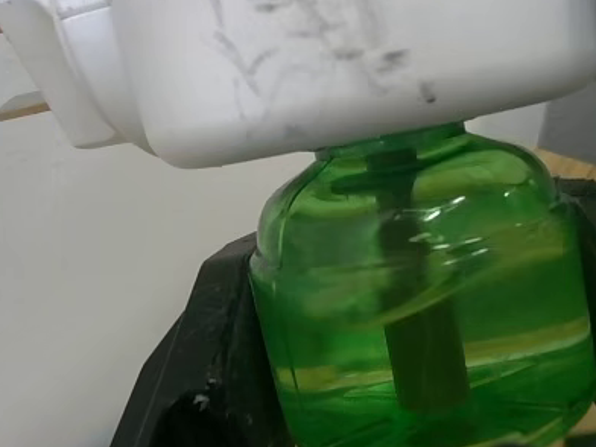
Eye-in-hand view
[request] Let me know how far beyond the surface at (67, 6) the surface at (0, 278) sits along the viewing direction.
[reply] roughly 0.131 m
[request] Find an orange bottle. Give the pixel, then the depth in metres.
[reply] No orange bottle in view, so I can't say.
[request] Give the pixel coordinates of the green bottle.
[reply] (424, 294)
